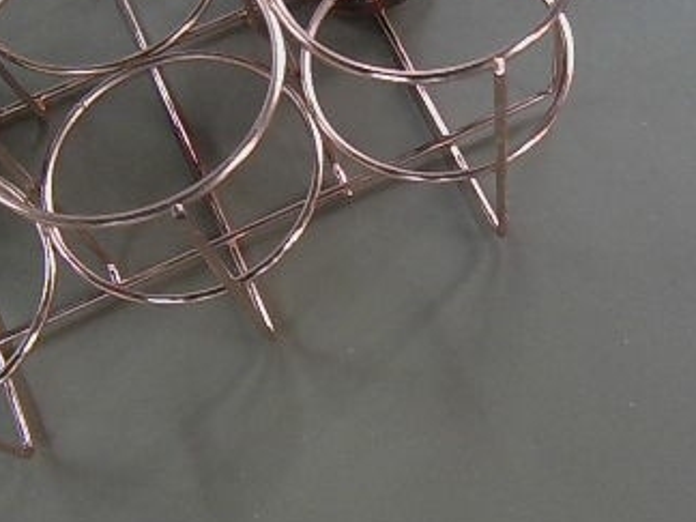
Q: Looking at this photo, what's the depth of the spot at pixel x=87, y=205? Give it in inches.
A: 15.3 in from the camera.
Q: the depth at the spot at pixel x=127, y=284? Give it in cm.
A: That's 37.1 cm.
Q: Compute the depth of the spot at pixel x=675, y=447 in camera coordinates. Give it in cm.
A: Roughly 32.2 cm from the viewpoint.
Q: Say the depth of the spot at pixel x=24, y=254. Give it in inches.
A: That's 15.1 in.
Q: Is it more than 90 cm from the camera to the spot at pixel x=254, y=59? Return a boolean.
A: false
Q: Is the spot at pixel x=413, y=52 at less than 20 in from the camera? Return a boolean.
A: true
